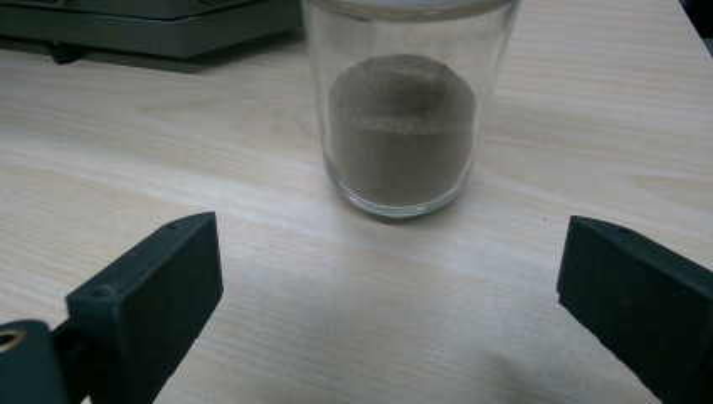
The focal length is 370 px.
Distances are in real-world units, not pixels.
[INFO] d(the spot at pixel (x=158, y=93), the spot at pixel (x=111, y=211)): 8.9 cm
[INFO] the spot at pixel (x=158, y=93) distance from viewpoint: 21.3 cm
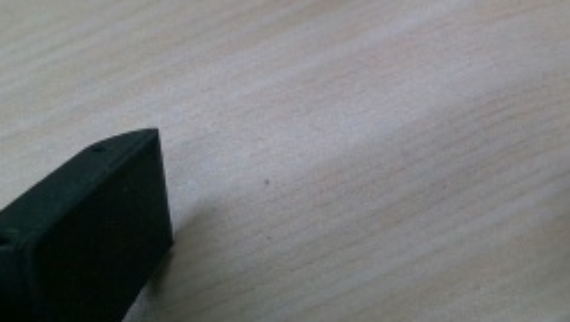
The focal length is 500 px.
[INFO] d(the spot at pixel (x=488, y=44), the spot at pixel (x=329, y=226)): 7.5 cm
[INFO] the spot at pixel (x=329, y=226) distance from viewpoint: 13.1 cm
